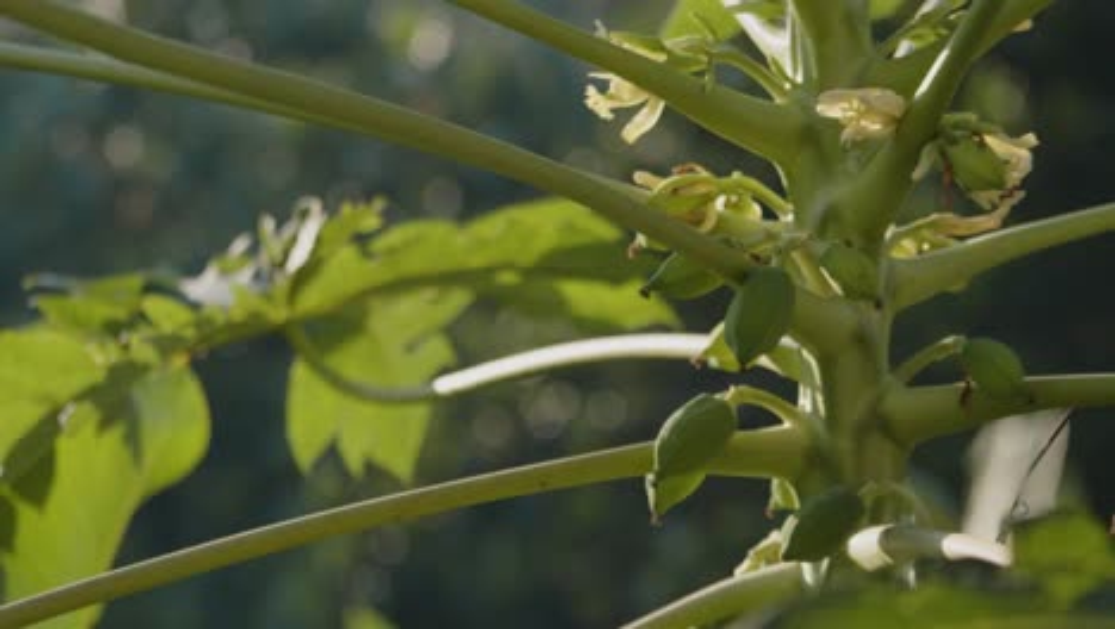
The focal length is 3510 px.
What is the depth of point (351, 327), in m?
2.231
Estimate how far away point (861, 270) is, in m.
1.679
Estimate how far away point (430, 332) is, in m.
2.266
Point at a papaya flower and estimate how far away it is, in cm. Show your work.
Position in the image: (625, 94)
Edges: (601, 25), (637, 139)
Span in pixels = sqrt((637 - 601)^2 + (139 - 25)^2) = 120 px
Real span ≈ 6.1 cm
Depth = focal length * real span / span in pixels = 3510 * 6.1 / 120 = 178.4 cm
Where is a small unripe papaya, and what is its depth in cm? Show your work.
Position in the image: (758, 313)
Edges: (739, 363), (780, 270)
Span in pixels = sqrt((780 - 739)^2 + (363 - 270)^2) = 102 px
Real span ≈ 4.7 cm
Depth = focal length * real span / span in pixels = 3510 * 4.7 / 102 = 161.7 cm
